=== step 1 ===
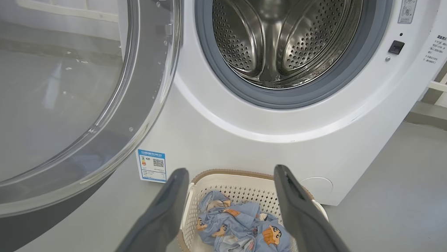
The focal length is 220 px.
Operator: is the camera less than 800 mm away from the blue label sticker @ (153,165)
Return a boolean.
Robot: True
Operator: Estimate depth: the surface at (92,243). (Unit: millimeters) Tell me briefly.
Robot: Maybe 456 mm.
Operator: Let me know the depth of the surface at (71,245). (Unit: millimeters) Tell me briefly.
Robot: Somewhere near 448 mm.
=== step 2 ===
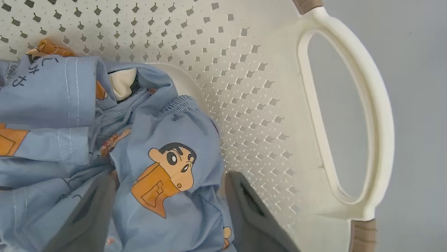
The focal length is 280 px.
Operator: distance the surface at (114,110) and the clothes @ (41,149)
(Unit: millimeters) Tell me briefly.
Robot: approx 51 mm
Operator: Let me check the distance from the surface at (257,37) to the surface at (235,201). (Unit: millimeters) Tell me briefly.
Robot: It's about 110 mm.
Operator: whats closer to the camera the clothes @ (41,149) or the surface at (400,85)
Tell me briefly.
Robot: The clothes @ (41,149) are closer.
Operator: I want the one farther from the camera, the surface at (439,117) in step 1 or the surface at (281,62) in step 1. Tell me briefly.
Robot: Looks like the surface at (439,117) in step 1.
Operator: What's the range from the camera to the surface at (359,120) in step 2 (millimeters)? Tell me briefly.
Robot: 331 mm from the camera.
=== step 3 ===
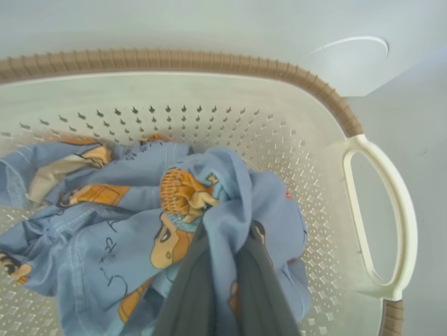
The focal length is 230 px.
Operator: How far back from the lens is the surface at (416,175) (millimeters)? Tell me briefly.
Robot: The depth is 319 mm.
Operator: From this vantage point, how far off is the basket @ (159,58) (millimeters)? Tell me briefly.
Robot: Roughly 133 mm from the viewpoint.
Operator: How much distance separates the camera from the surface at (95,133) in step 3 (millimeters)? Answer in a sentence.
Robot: The camera is 162 mm from the surface at (95,133) in step 3.
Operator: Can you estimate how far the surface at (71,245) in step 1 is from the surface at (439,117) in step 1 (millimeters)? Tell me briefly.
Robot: The distance is about 1779 mm.
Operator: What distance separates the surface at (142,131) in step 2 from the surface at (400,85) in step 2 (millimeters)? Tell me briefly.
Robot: About 322 mm apart.
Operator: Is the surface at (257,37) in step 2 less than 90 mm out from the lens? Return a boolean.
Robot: False
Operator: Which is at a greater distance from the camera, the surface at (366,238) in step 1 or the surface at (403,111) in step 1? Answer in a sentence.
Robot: The surface at (366,238) in step 1 is the more distant one.
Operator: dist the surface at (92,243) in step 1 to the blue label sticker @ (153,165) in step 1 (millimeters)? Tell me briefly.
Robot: 202 mm or so.
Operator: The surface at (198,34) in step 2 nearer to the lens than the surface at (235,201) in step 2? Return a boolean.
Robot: False
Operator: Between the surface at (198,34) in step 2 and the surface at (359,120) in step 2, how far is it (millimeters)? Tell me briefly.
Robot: About 223 mm, straight-line.
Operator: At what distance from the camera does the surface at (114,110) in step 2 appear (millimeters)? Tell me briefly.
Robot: Close to 176 mm.
